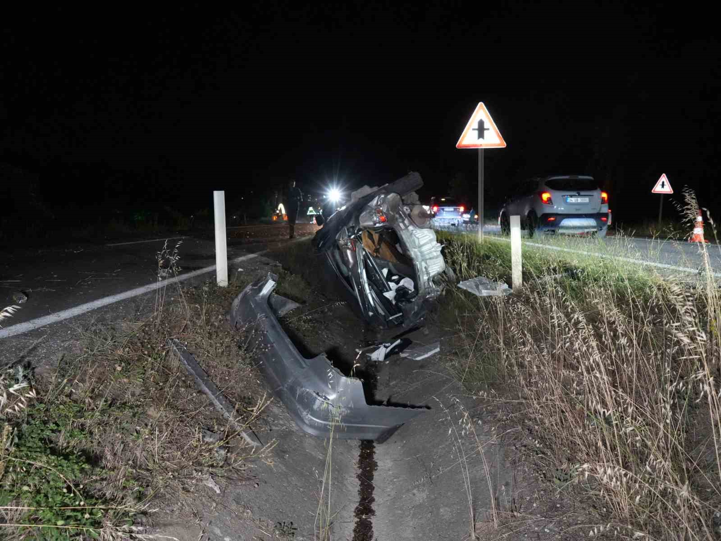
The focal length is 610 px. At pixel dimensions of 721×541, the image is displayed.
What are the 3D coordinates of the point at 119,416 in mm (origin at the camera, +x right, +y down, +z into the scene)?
(-1334, 806, 3369)

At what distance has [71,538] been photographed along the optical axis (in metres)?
2.53

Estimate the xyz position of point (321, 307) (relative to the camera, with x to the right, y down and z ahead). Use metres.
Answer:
(-0.50, 0.48, 7.90)

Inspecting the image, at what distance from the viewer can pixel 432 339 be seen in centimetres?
715

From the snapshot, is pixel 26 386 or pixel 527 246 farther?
pixel 527 246

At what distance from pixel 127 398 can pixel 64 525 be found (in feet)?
3.73

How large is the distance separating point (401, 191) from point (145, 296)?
3194 millimetres

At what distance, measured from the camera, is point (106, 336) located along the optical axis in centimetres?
431

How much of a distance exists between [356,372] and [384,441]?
161 cm

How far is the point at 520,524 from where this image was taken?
3316 mm

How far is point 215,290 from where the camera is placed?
240 inches

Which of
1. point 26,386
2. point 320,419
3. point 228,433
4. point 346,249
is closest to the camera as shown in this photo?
point 26,386

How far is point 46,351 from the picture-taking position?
3957 millimetres

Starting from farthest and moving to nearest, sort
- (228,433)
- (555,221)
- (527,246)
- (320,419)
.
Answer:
(555,221) > (527,246) > (320,419) > (228,433)

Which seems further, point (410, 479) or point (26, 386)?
point (410, 479)

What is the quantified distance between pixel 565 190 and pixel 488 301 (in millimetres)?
7611

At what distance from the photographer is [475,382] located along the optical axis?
17.1 feet

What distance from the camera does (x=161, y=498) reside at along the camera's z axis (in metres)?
3.07

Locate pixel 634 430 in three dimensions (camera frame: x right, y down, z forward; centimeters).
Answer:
(137, 80, 304)

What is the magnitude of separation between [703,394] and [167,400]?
299 cm

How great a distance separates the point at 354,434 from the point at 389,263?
3.49m

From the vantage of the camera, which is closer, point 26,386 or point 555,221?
point 26,386

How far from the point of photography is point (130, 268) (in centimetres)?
723
